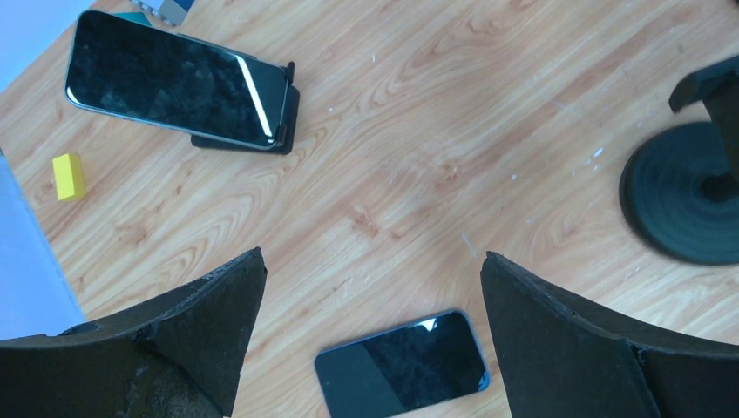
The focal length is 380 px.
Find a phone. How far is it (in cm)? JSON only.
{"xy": [414, 366], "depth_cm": 32.7}
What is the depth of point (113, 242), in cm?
41.9
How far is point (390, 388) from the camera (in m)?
0.330
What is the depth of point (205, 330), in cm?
9.6
